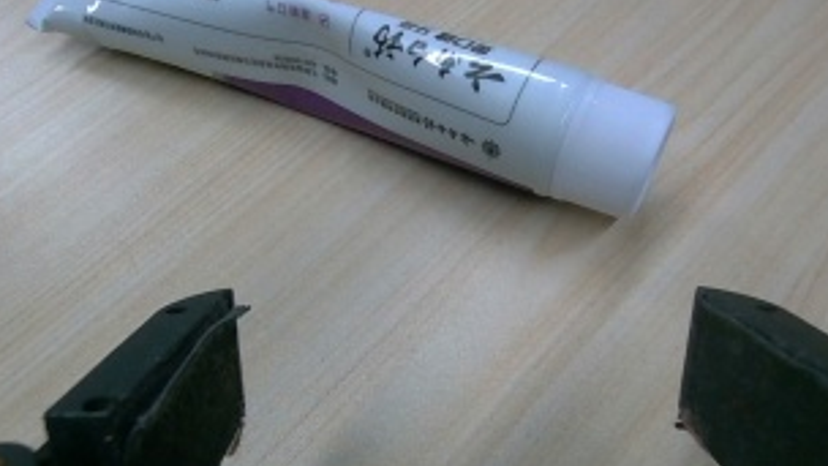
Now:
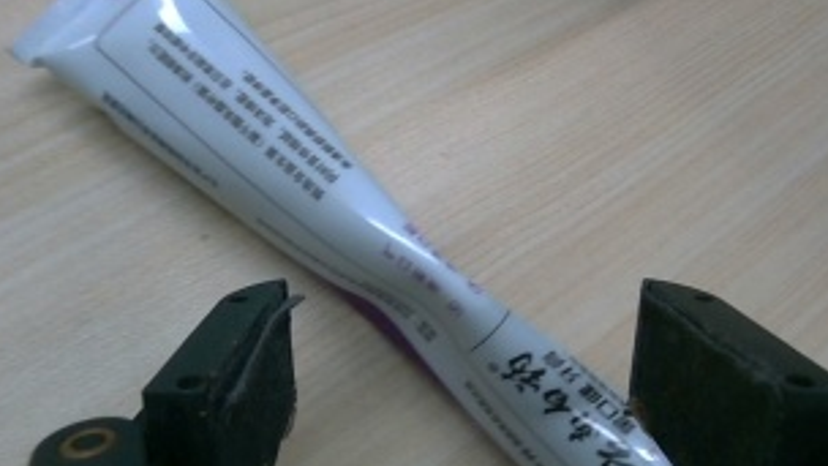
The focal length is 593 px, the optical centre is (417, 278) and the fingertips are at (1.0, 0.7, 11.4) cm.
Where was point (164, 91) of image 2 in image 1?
out of view
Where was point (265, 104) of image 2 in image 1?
out of view
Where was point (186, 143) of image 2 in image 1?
[135, 18]
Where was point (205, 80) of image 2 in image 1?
out of view
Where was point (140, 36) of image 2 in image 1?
out of view
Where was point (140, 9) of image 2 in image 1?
out of view
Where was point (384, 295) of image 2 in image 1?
[293, 62]
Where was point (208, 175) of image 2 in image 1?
[155, 34]
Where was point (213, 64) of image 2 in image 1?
out of view
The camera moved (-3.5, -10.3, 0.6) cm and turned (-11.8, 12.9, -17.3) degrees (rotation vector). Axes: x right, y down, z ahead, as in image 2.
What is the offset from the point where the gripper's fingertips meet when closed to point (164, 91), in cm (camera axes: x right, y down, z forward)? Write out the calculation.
In image 1: out of view, so can't triangulate
Depth ≈ 12.2 cm
Right of the camera = (x − centre x) × depth / focal length = (164 − 417) × 12.2 / 593 = -5.2 cm
Down from the camera = (y − centre y) × depth / focal length = (91 − 278) × 12.2 / 593 = -3.8 cm
From the fingertips = (right, down, depth) − fingertips = (-5.2, -3.8, 12.2) − (1.0, 0.7, 11.4) = (-6.2, -4.5, 0.8) cm
Between the fingers? no
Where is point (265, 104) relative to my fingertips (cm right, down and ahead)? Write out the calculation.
In image 1: out of view, so can't triangulate
Depth ≈ 11.9 cm
Right of the camera = (x − centre x) × depth / focal length = (265 − 417) × 11.9 / 593 = -3.1 cm
Down from the camera = (y − centre y) × depth / focal length = (104 − 278) × 11.9 / 593 = -3.5 cm
From the fingertips = (right, down, depth) − fingertips = (-3.1, -3.5, 11.9) − (1.0, 0.7, 11.4) = (-4.1, -4.2, 0.5) cm
Between the fingers? no
